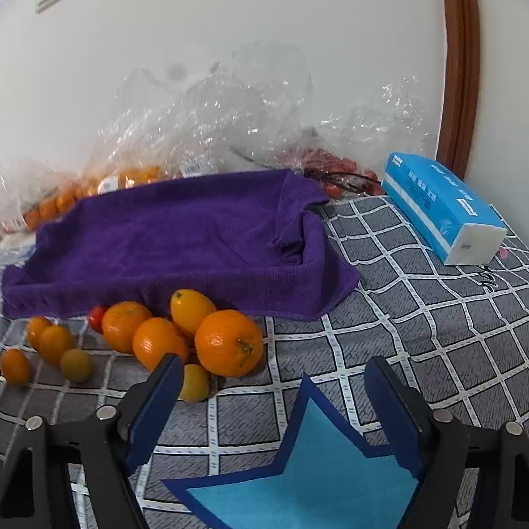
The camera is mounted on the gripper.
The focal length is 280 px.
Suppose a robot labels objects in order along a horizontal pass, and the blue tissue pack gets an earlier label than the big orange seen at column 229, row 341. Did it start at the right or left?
right
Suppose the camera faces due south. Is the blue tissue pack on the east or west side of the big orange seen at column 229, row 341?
west
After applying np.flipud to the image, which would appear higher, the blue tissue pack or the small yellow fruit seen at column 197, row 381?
the small yellow fruit
